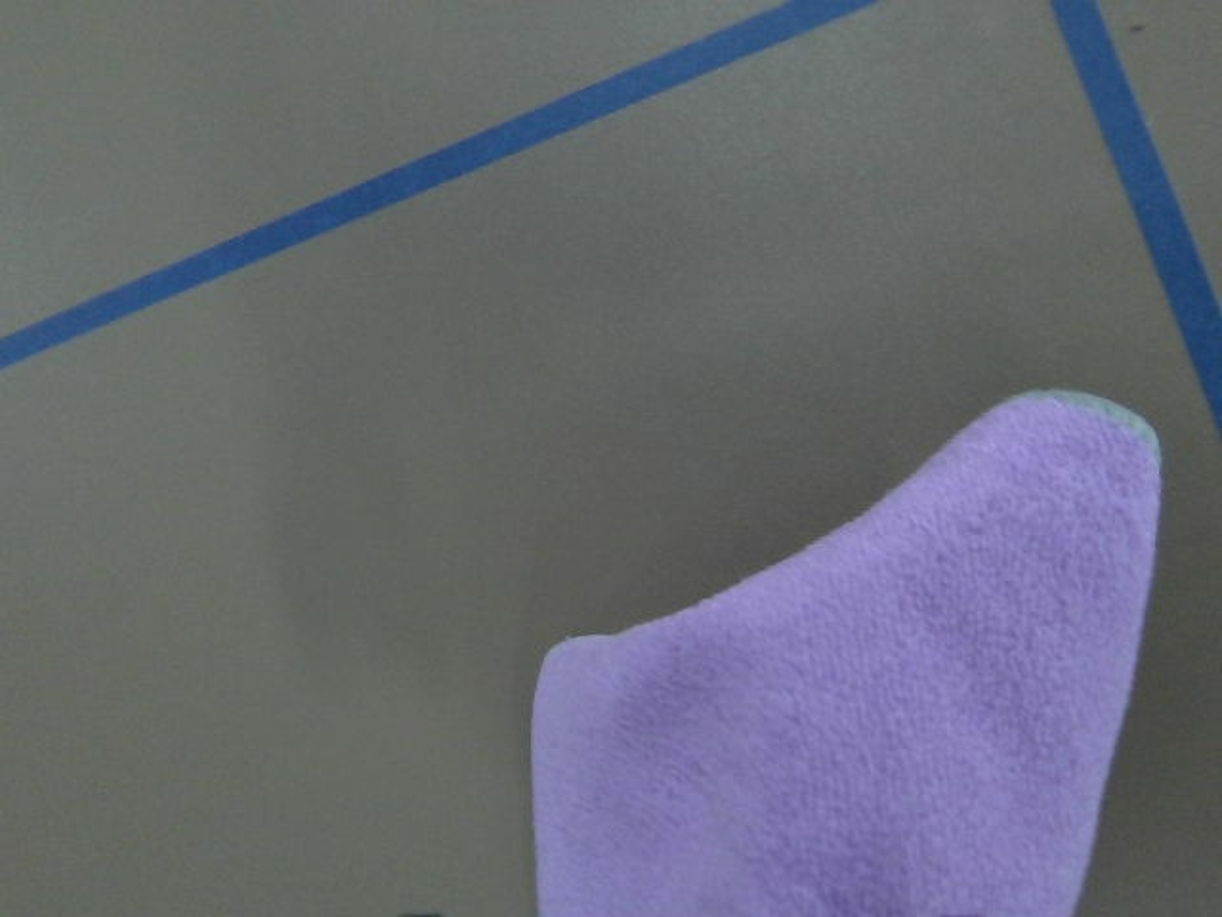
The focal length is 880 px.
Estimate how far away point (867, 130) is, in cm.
23.4
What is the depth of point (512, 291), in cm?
25.5
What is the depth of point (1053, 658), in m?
0.16
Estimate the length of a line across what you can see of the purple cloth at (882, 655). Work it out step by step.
Real span ≈ 12.3 cm
Edge pixels: (548, 655), (1135, 655)
Span in the image = 1135 - 548 = 587 px
